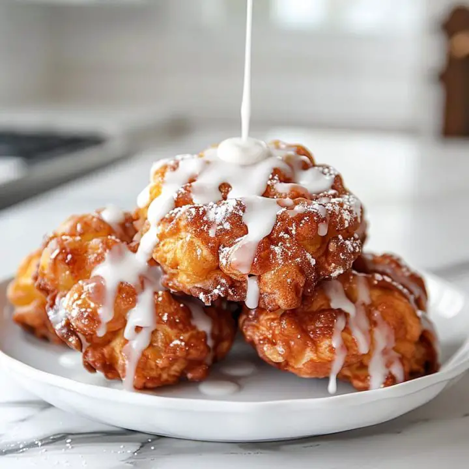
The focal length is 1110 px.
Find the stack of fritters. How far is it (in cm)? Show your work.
Location: (230, 269)
Opposite edges: (18, 272), (425, 292)
Size in the image = √((425 − 18)² + (292 − 272)²) = 407 px
True size ≈ 17.0 cm
Depth = focal length × true size / size in the image = 1110 × 17.0 / 407 = 46.4 cm
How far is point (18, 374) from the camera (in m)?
0.449
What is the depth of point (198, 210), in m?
0.456
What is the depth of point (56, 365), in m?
0.492
